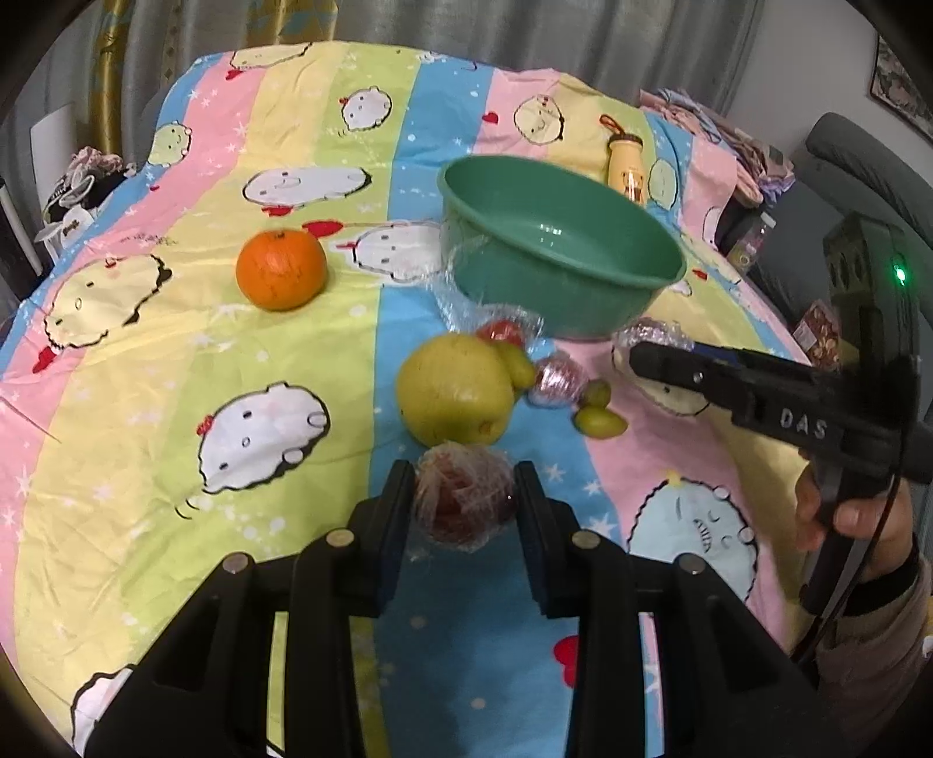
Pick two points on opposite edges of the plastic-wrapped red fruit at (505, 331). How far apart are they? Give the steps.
Physical span ≈ 2.4 cm
Edges: (482, 325), (523, 336)
Span in the image = sqrt((523 - 482)^2 + (336 - 325)^2) = 42 px
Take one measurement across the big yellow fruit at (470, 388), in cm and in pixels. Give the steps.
Physical span ≈ 5.1 cm
Edges: (396, 392), (511, 386)
Span in the image = sqrt((511 - 396)^2 + (392 - 386)^2) = 115 px
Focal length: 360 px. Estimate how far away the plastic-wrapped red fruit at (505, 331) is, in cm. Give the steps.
Distance = focal length * physical span / span in the image = 360 * 2.4 / 42 = 20.6 cm
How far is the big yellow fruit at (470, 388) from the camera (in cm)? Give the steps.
Distance = focal length * physical span / span in the image = 360 * 5.1 / 115 = 16.0 cm
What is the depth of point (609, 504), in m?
0.17
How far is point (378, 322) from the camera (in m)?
0.23
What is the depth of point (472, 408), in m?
0.15
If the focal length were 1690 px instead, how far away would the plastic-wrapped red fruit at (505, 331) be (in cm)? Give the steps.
Distance = focal length * physical span / span in the image = 1690 * 2.4 / 42 = 96.6 cm
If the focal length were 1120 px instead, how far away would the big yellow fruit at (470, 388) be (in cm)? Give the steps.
Distance = focal length * physical span / span in the image = 1120 * 5.1 / 115 = 49.7 cm
